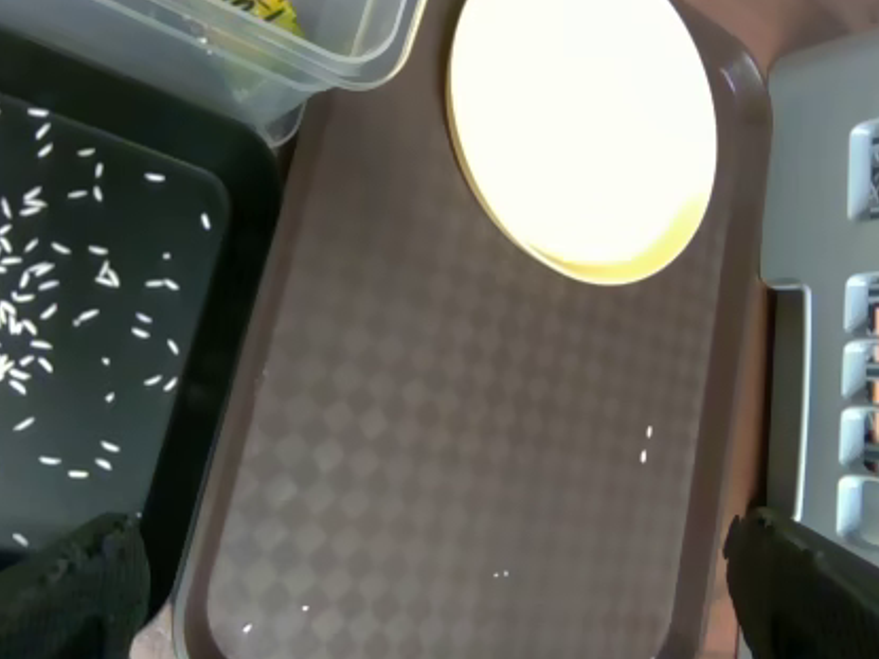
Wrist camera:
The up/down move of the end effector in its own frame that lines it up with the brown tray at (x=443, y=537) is 17.2 cm down.
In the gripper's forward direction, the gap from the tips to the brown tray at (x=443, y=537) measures 17.6 cm.
